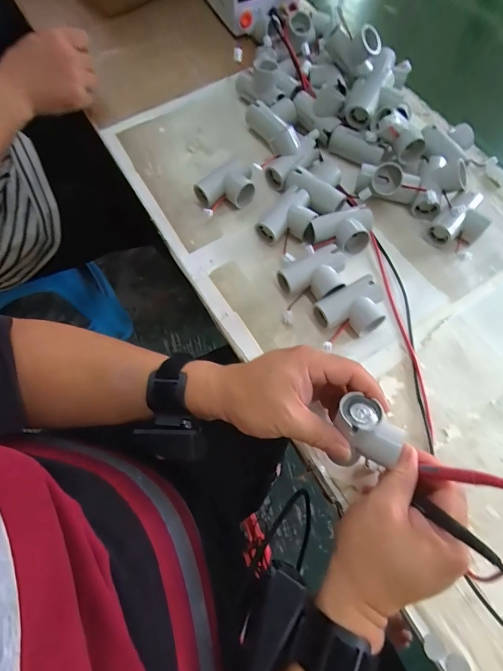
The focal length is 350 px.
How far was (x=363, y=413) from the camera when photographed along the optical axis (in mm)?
280

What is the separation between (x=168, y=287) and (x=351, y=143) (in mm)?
918

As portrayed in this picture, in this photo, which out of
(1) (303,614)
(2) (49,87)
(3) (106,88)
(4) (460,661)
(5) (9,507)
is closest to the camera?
(5) (9,507)

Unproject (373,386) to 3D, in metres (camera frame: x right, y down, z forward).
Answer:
(0.100, 0.042, 0.286)

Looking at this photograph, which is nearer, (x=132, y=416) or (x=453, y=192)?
(x=132, y=416)

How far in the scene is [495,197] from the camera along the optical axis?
1.534 ft

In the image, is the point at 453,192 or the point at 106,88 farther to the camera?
the point at 106,88

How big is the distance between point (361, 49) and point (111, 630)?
2.262ft

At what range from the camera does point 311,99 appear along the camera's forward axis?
48.8cm

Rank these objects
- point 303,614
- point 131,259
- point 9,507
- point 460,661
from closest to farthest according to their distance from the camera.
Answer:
point 9,507, point 303,614, point 460,661, point 131,259

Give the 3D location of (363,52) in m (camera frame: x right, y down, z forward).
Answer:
(0.157, -0.395, 0.493)

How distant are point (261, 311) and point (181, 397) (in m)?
0.144

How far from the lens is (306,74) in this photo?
1.582 feet

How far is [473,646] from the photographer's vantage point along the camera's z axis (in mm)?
285

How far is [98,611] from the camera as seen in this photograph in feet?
0.720

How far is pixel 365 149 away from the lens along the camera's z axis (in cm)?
49.4

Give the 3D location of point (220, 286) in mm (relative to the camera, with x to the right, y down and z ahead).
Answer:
(-37, -58, 416)

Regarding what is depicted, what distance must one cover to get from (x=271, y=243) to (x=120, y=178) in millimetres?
425

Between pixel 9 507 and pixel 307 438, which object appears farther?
pixel 307 438

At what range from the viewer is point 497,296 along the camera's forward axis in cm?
40.8

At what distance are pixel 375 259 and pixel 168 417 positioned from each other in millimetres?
291

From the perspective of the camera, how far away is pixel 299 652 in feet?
0.806

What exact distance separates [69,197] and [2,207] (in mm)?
173
